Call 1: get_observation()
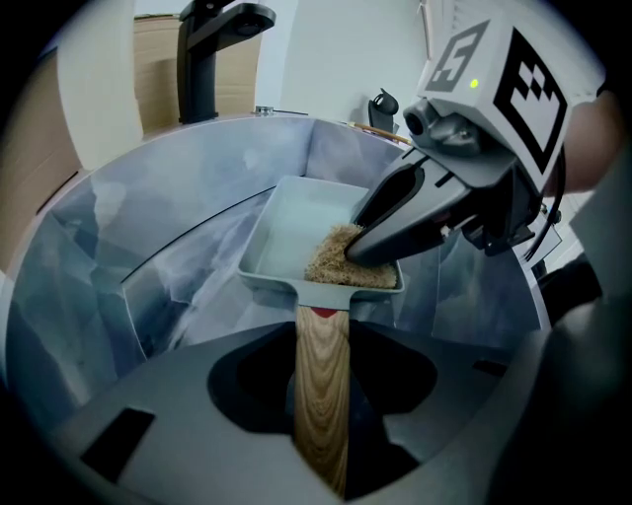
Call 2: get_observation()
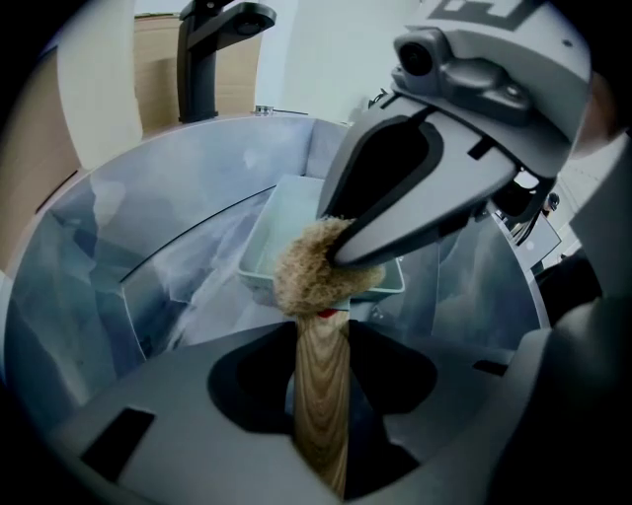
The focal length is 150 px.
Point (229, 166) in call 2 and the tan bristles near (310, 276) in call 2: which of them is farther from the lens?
point (229, 166) in call 2
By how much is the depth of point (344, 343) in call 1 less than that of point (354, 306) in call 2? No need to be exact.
62mm
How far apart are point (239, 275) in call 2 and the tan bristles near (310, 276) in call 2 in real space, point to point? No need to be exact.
approx. 75mm
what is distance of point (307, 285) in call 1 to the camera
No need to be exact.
approx. 121mm
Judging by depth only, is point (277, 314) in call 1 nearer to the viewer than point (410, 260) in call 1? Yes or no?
yes
